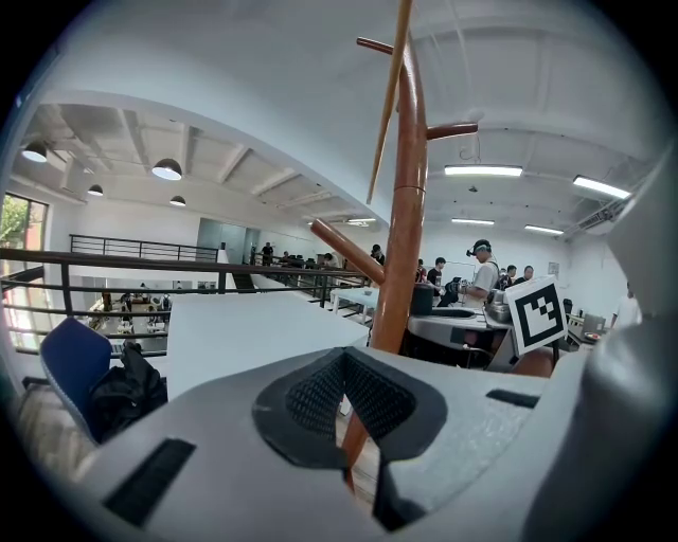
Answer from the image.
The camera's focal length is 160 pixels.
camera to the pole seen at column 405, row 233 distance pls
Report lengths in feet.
0.4 feet.
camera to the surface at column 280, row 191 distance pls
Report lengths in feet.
16.9 feet.
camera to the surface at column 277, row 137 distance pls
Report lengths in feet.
4.1 feet.
